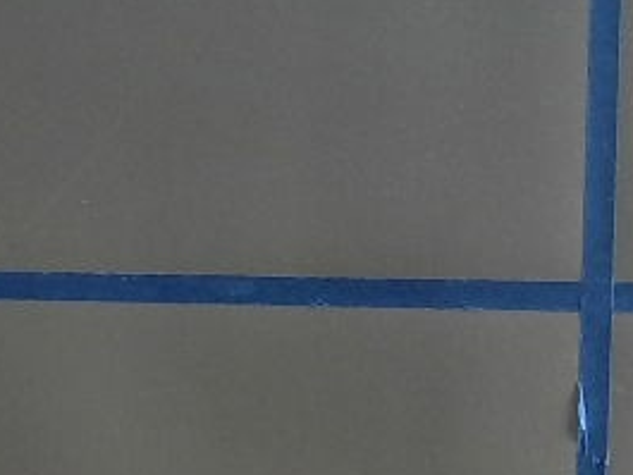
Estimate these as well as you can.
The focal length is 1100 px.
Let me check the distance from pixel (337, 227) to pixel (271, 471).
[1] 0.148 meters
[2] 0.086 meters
2
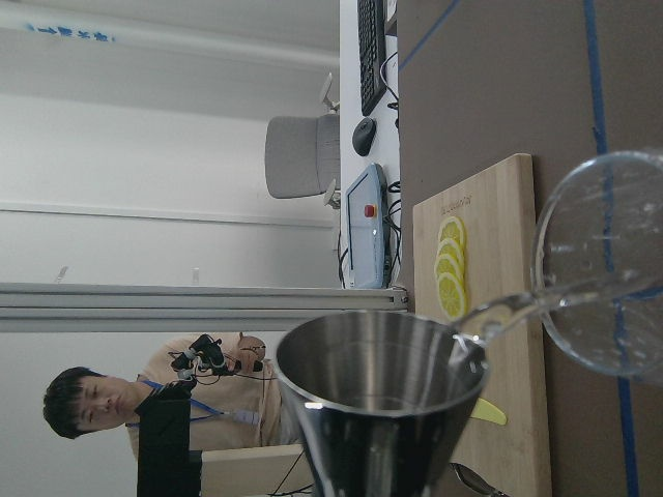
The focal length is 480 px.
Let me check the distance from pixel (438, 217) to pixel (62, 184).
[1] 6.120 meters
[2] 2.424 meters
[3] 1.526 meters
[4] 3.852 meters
2
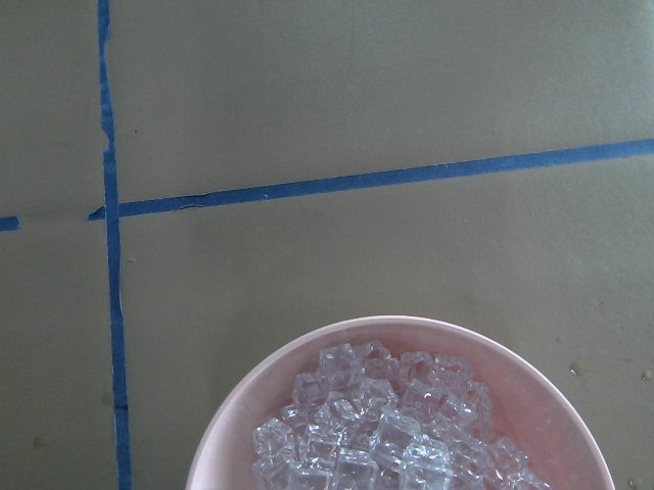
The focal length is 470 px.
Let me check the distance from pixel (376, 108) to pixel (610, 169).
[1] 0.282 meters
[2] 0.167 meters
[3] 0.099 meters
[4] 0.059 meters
2
